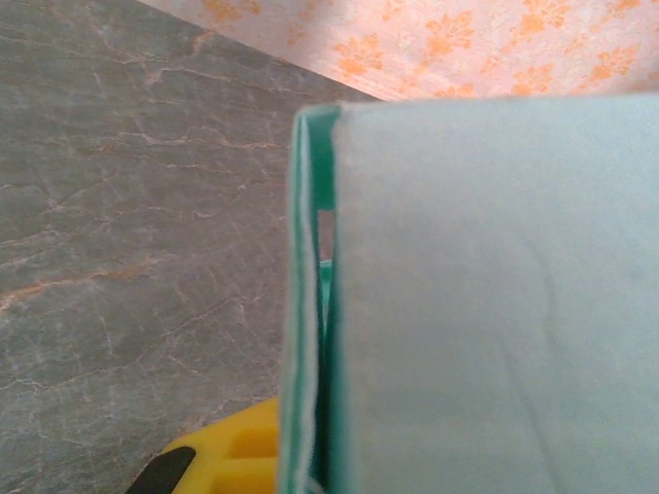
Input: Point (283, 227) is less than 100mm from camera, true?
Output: No.
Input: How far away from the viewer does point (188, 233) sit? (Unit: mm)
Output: 270mm from the camera.
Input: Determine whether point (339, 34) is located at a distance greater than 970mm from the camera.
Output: No.
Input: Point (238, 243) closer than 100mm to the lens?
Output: No.
